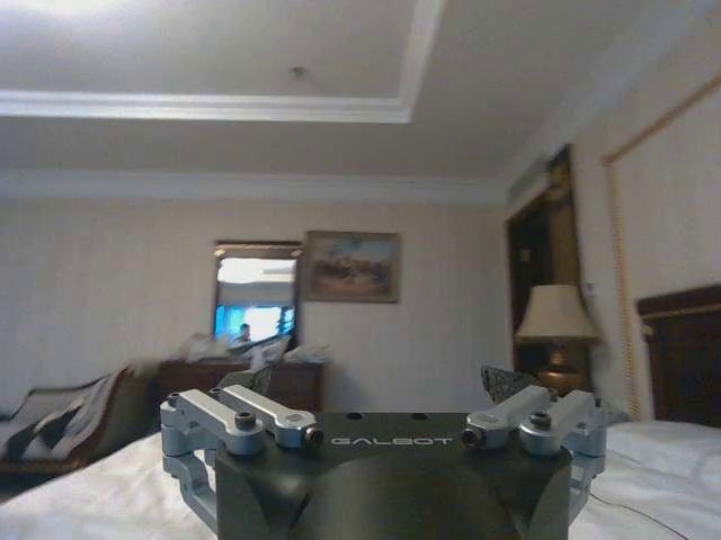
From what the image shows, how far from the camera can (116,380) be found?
2910 mm

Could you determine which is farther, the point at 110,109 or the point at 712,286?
the point at 110,109

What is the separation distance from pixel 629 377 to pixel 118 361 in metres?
3.656

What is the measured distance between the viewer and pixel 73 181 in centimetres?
393.4

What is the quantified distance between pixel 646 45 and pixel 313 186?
8.576ft

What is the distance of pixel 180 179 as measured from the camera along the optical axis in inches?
156.02

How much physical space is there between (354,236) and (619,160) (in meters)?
2.149

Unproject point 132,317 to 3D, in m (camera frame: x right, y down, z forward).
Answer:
(-1.896, 0.368, 3.736)

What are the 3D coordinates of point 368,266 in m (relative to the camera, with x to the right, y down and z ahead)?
(0.120, -0.074, 3.863)

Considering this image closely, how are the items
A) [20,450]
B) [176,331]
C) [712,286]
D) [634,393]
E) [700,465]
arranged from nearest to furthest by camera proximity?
[700,465]
[712,286]
[634,393]
[20,450]
[176,331]

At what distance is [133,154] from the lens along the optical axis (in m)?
3.557

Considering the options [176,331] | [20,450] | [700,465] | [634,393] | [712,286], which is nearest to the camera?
[700,465]

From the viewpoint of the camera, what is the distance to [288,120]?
3016 millimetres

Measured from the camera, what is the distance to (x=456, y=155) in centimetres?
354.0

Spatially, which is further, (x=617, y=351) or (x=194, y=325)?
(x=194, y=325)

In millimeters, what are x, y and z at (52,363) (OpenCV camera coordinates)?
(-2524, 746, 3645)

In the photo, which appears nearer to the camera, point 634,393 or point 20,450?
point 634,393

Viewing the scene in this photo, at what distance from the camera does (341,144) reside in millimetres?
3378

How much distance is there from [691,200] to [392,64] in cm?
171.3

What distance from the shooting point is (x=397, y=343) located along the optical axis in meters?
3.746

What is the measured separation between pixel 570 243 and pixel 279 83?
2.103 meters

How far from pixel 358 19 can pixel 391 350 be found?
2.471 metres

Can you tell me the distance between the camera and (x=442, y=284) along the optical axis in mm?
3855
